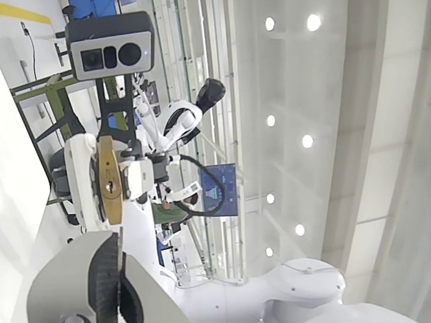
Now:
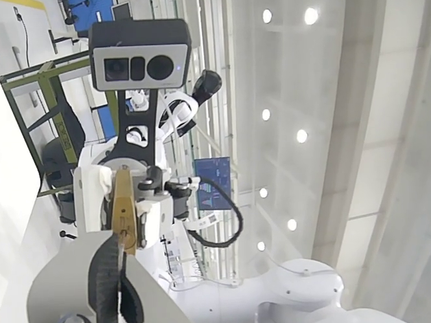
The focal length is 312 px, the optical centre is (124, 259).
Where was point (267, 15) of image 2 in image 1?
[270, 23]
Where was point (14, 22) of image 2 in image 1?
[21, 37]
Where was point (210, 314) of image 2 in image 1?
[216, 311]
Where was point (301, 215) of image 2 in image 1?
[308, 220]
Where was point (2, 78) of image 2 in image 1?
[12, 91]
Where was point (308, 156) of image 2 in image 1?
[314, 162]
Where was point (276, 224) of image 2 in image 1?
[284, 230]
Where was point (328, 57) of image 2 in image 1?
[332, 62]
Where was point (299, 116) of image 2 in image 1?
[305, 122]
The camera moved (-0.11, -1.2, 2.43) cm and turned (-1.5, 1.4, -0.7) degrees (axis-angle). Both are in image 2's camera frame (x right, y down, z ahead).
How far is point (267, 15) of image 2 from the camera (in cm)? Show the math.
Match in image 1: (270, 23)
Lens distortion: too large to triangulate
Depth by eye ~ 442.9 cm
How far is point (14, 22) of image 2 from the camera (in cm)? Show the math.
Match in image 1: (21, 37)
Lens distortion: too large to triangulate
Depth by eye ~ 259.9 cm
